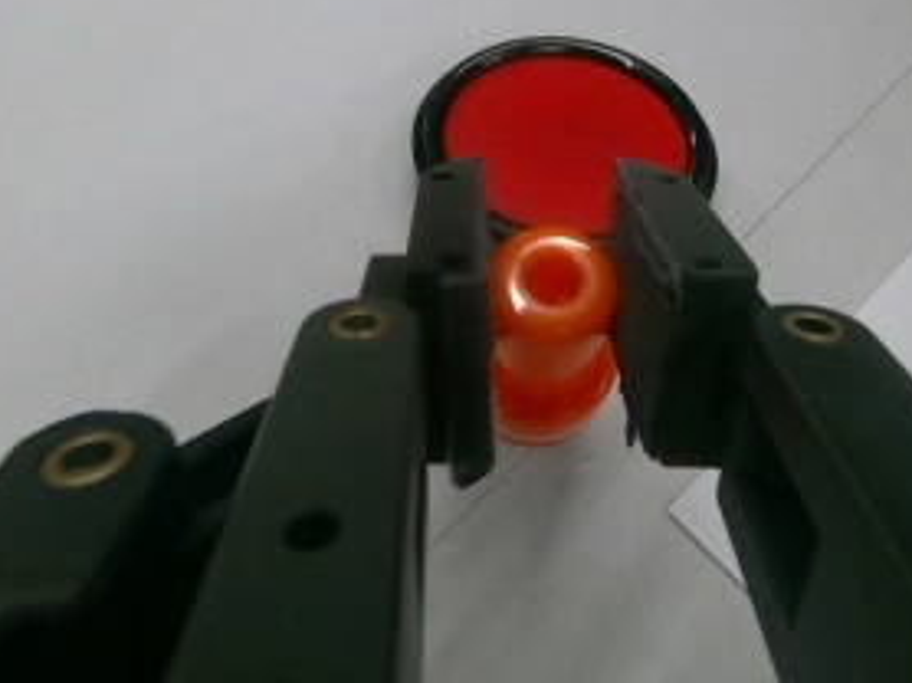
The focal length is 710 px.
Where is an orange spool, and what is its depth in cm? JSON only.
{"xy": [552, 293], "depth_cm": 10.4}
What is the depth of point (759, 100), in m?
0.190
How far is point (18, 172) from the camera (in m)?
0.159
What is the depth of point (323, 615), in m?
0.045
